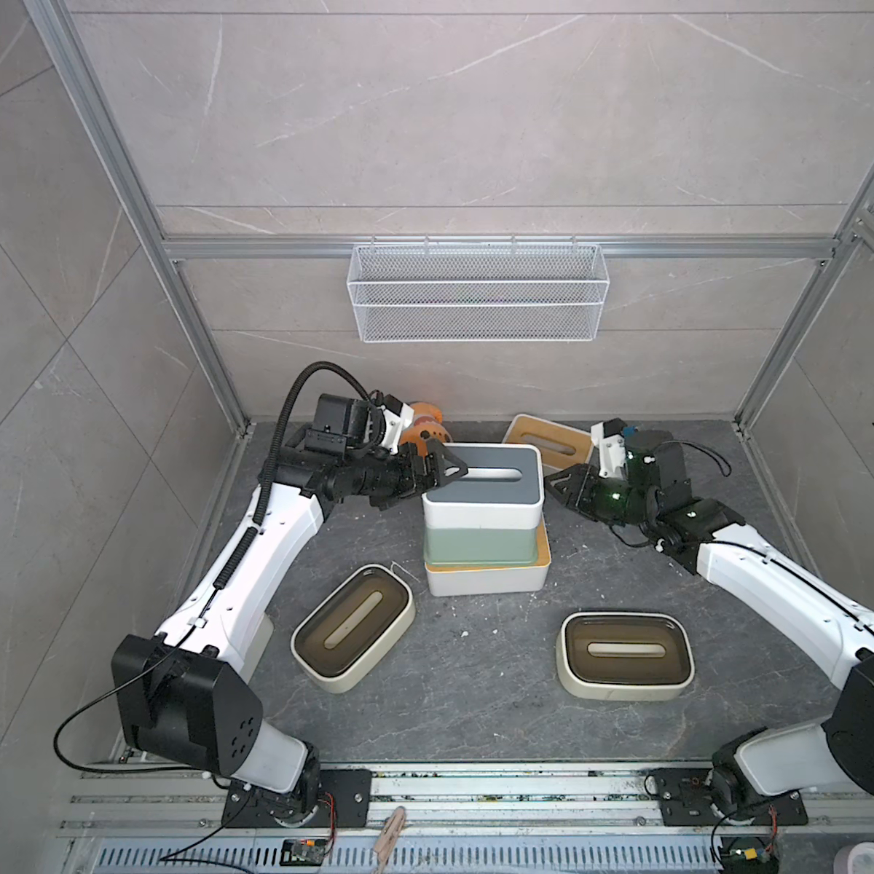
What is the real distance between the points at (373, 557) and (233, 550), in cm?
52.9
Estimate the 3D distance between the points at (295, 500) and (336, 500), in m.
0.051
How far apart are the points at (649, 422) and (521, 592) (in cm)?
53.2
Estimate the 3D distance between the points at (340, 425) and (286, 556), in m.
0.165
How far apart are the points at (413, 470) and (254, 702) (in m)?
0.317
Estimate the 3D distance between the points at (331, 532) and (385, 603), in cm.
23.4
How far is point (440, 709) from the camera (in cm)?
83.4
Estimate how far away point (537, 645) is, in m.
0.896
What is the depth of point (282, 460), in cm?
56.2
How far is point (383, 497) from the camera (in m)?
0.687
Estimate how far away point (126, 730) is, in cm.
44.5
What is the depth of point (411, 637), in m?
0.905
